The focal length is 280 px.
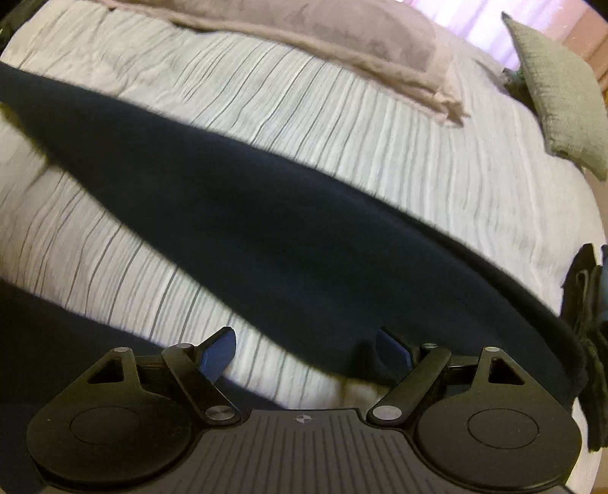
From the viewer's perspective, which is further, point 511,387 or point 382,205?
point 382,205

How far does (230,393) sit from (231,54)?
1.144 ft

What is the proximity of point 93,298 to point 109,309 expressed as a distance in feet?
0.046

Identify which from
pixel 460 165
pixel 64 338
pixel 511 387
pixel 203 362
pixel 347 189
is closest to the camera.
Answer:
pixel 511 387

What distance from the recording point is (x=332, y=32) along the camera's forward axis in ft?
0.946

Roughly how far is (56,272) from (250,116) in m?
0.208

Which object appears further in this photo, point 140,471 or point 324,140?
point 324,140

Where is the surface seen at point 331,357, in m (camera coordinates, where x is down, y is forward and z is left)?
(0.056, 0.171, -0.020)

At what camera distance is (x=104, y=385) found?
0.059 meters

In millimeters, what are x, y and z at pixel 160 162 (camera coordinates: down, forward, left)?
(-80, 188, 105)

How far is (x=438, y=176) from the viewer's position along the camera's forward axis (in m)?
0.269

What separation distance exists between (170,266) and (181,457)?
0.469ft

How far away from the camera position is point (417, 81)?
0.296 m

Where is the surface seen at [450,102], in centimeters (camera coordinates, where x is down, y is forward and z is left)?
(-23.1, 30.7, -21.1)

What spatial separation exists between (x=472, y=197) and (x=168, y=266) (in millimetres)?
311

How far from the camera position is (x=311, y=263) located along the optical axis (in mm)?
187

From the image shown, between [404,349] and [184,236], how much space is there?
0.485 ft

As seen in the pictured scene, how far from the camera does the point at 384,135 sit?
269mm

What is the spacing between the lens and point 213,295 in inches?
6.62

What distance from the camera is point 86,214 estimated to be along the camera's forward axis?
161 mm

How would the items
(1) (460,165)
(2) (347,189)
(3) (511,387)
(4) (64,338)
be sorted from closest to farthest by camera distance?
1. (3) (511,387)
2. (4) (64,338)
3. (2) (347,189)
4. (1) (460,165)

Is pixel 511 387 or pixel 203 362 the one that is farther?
pixel 203 362

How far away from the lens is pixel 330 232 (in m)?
0.193
